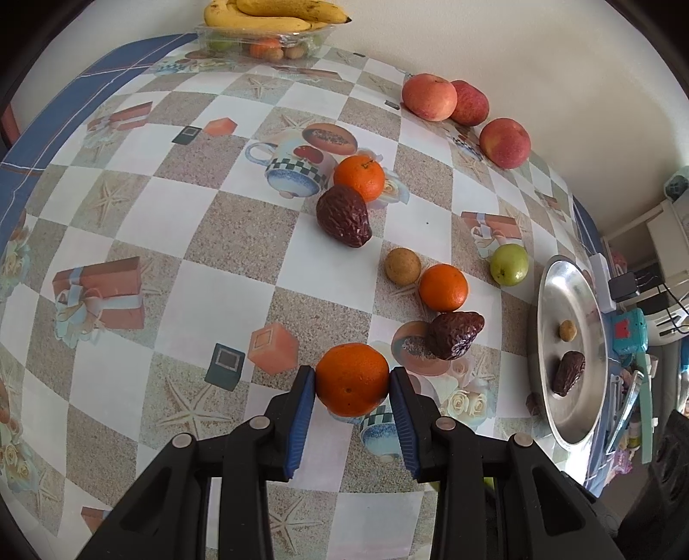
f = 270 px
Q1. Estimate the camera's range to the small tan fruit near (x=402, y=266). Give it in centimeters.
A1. 17.3 centimeters

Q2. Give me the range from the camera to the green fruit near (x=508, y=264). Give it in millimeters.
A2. 201 millimeters

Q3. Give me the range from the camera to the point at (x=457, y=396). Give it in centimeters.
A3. 18.1 centimeters

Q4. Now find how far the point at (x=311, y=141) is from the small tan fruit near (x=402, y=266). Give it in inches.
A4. 5.6 inches

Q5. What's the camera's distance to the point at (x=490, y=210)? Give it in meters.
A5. 0.248 meters

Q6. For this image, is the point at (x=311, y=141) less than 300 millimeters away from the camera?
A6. yes

